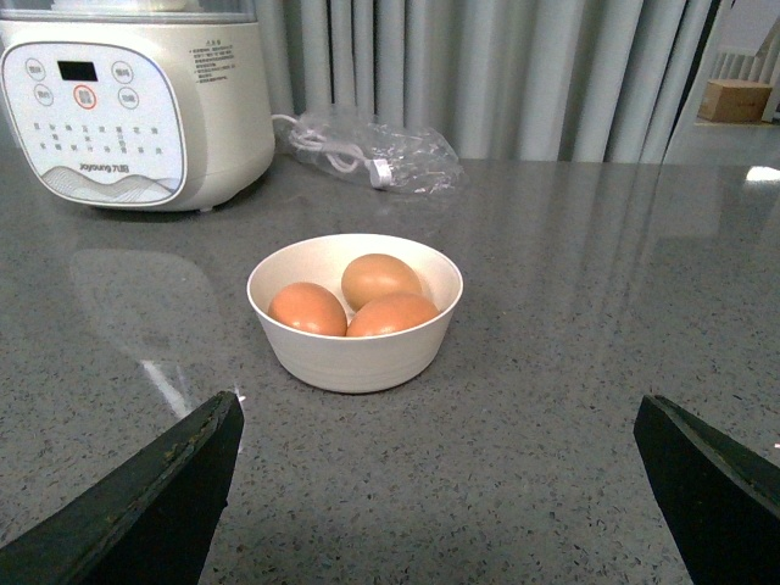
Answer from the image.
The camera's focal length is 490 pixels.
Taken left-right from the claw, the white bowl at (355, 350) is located 25 mm left.
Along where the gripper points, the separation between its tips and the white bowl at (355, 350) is 106 mm.
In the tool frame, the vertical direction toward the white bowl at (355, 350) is down.
